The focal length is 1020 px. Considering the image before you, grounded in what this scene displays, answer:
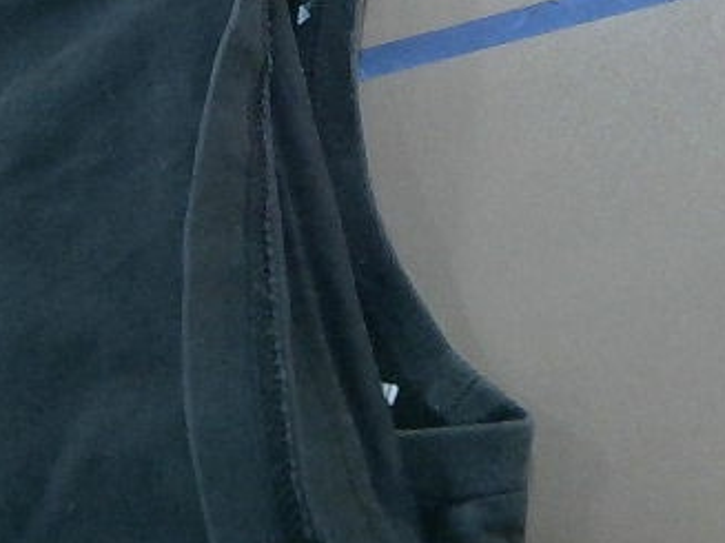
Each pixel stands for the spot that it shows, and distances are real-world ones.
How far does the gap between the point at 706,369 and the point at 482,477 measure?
0.193 ft

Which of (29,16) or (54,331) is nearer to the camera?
(54,331)

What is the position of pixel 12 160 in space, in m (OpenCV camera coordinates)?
(-0.098, -0.031, 0.285)

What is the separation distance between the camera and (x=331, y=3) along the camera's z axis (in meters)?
0.290

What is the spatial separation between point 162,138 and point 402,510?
119 mm

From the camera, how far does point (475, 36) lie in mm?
283

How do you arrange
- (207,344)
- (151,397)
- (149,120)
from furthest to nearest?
(149,120), (151,397), (207,344)

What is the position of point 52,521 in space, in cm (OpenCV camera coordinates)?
(-7.5, 6.0, 25.3)

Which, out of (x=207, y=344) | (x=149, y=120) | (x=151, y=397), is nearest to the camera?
(x=207, y=344)

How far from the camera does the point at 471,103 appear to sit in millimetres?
277

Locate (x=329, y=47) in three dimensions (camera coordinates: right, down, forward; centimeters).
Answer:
(-0.9, -6.3, 28.4)

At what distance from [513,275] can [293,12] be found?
0.339ft

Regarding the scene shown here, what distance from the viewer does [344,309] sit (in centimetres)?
25.3

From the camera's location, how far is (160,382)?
0.258 metres

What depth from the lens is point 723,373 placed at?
0.242 m

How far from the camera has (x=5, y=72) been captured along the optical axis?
0.971 ft

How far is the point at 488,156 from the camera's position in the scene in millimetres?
271

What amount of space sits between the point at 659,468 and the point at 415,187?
9.2 centimetres

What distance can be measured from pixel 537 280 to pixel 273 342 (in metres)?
0.070

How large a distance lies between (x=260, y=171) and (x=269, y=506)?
0.275 ft

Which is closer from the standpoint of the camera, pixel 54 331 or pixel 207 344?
pixel 207 344

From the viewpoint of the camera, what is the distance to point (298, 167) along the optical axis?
0.267 metres

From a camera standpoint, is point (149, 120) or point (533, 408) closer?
point (533, 408)
